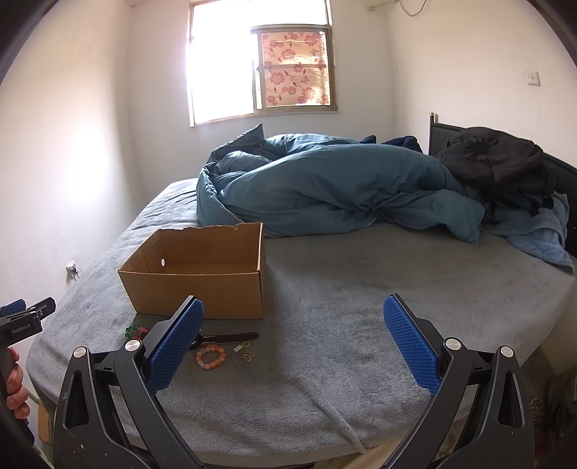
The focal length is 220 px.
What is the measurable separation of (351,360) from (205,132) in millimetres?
2095

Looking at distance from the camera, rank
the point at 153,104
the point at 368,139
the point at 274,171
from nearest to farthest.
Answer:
the point at 274,171 → the point at 368,139 → the point at 153,104

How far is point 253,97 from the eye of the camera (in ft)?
5.75

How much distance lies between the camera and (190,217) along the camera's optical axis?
875 mm

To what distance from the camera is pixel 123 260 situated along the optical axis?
56.2 cm

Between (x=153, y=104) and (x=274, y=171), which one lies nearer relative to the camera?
(x=274, y=171)

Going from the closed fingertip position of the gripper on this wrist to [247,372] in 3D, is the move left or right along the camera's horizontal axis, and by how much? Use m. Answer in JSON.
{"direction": "left", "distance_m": 0.072}

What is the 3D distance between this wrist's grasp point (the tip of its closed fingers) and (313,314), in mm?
301

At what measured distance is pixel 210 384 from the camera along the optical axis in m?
0.26

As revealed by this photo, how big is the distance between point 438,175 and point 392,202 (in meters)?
0.23

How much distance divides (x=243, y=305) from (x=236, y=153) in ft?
2.40

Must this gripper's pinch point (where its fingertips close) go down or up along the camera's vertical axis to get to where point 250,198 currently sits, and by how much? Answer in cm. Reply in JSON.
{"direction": "up", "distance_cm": 15.7}

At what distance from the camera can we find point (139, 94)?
142.4 cm

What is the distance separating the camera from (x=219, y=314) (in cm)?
39.0

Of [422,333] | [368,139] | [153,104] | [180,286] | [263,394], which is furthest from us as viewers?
[153,104]

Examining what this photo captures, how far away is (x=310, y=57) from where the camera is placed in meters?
1.62

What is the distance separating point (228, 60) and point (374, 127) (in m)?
1.58

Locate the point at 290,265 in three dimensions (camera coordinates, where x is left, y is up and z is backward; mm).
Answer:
(10, -73, -566)

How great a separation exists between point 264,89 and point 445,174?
1.77 metres

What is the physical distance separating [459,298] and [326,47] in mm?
2291

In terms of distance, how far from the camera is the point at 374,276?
0.50 m

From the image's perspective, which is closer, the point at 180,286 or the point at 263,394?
the point at 263,394

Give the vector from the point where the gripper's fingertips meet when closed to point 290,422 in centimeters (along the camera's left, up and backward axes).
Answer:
(0.5, -19.9, -7.9)

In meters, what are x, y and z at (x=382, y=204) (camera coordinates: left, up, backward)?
(-0.324, 0.121, -0.762)

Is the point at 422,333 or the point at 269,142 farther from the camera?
the point at 269,142

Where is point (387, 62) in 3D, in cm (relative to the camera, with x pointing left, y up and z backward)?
(-94.2, 175.5, -156.8)

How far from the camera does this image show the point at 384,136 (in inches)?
77.25
